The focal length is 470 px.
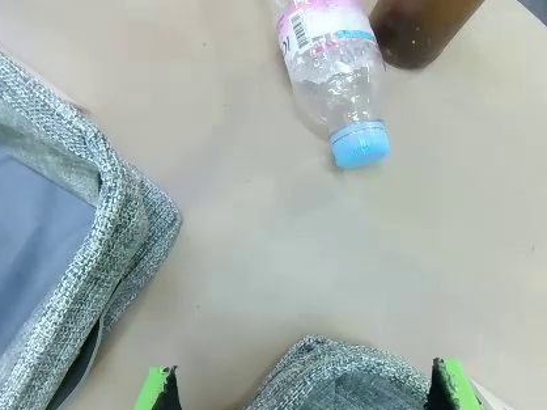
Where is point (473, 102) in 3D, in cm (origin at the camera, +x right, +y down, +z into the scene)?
(14.0, -7.4, 30.7)

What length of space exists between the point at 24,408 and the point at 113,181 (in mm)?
103

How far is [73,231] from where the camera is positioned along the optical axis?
25.4cm

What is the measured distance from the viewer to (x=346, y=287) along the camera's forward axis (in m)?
0.27

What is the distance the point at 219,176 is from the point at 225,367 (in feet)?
0.36

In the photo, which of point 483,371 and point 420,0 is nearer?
point 420,0

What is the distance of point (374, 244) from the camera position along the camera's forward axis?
0.909 ft

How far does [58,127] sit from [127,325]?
131 mm

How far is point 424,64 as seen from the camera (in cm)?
30.3

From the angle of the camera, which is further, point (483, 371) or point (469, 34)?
point (469, 34)

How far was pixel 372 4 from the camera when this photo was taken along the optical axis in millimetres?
316

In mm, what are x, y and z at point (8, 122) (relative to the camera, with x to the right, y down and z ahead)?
(-118, -38, 186)

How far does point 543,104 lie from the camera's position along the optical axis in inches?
12.44

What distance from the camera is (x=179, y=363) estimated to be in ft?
0.82

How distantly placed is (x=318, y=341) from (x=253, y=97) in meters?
0.15

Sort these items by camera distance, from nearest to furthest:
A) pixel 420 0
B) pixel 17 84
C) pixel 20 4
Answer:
pixel 17 84 < pixel 420 0 < pixel 20 4

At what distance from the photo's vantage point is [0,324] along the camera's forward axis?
23.7 cm

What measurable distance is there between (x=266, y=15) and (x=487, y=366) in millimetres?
275

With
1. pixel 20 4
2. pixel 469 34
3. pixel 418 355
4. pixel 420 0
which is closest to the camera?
pixel 420 0

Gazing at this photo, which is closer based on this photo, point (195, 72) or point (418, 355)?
point (418, 355)

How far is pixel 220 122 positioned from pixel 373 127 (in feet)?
0.30

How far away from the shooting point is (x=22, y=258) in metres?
0.25

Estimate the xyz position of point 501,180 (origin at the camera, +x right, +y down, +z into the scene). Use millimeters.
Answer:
(156, -19, 297)
